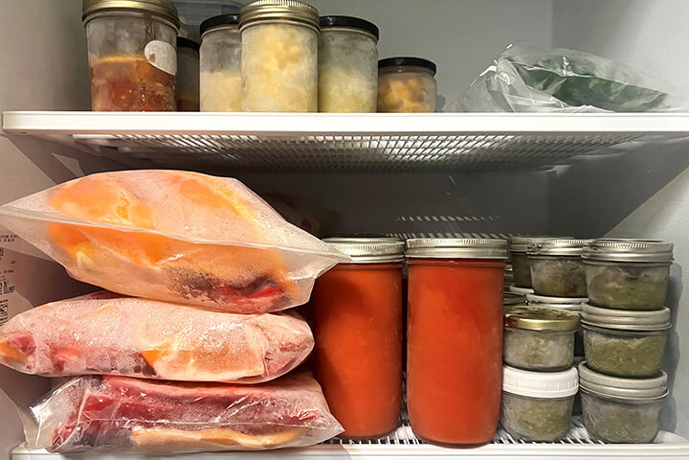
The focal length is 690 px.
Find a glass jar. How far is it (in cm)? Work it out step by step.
Pixel: (455, 338)
Edge pixels: (453, 444), (455, 239)
Apparent size = √((455 − 453)² + (444 − 239)²) = 205 px
True size ≈ 17.9 cm
Depth = focal length × true size ÷ apparent size = 690 × 17.9 ÷ 205 = 60.2 cm
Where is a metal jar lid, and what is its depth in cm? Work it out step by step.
Pixel: (456, 248)
Edge pixels: (407, 247), (506, 249)
Apparent size = √((506 − 407)² + (249 − 247)²) = 99 px
True size ≈ 8.7 cm
Depth = focal length × true size ÷ apparent size = 690 × 8.7 ÷ 99 = 60.6 cm
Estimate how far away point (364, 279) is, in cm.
60.9
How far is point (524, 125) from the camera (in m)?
0.606
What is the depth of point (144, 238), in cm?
56.7
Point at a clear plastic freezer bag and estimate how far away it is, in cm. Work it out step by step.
Pixel: (179, 417)
Edge pixels: (24, 417), (328, 414)
Apparent size = √((328 − 24)² + (417 − 414)²) = 304 px
True size ≈ 25.0 cm
Depth = focal length × true size ÷ apparent size = 690 × 25.0 ÷ 304 = 56.7 cm
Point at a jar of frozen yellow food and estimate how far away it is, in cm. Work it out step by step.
Pixel: (220, 64)
Edge pixels: (220, 111), (221, 14)
Apparent size = √((221 − 220)² + (111 − 14)²) = 97 px
True size ≈ 9.3 cm
Depth = focal length × true size ÷ apparent size = 690 × 9.3 ÷ 97 = 66.2 cm
